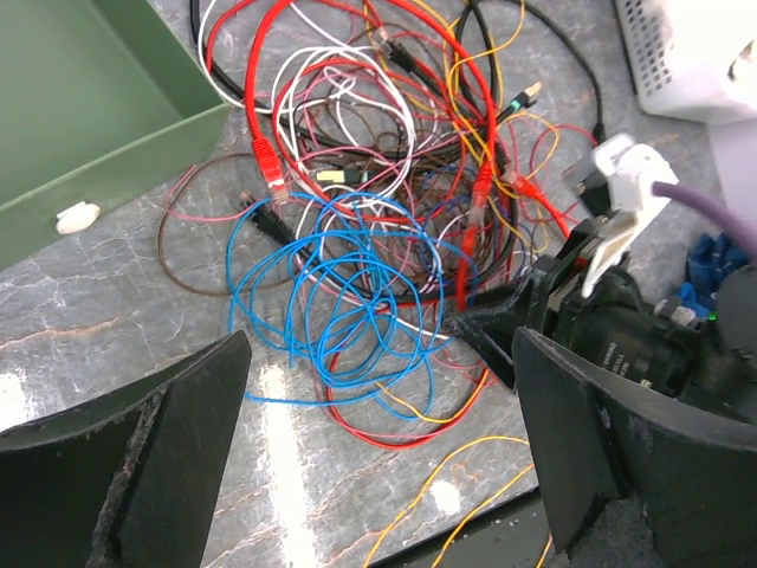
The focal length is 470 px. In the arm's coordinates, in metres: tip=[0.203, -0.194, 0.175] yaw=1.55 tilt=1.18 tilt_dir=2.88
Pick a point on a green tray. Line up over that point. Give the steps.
Green tray: at (109, 109)
Spot straight below the gripper: (251, 370)
Gap right in the picture ≈ -0.096 m
Gap up in the picture ≈ 0.149 m
Picture right, in the arm's axes = (cos(yaw), sin(yaw)) = (cos(1.55), sin(1.55)) = (0.021, 1.000)
Picture up, in the arm's axes = (-sin(yaw), cos(yaw)) = (-1.000, 0.021)
Move = gap right * picture right + gap up * picture up = -0.096 * (0.021, 1.000) + 0.149 * (-1.000, 0.021) = (-0.151, -0.093) m
Target = tip + move = (0.203, -0.194) + (-0.151, -0.093) = (0.052, -0.287) m
Length of the move = sqrt((-0.151)^2 + (-0.093)^2) = 0.177 m
Lined up already (within 0.02 m)? 0.177 >= 0.02, so no
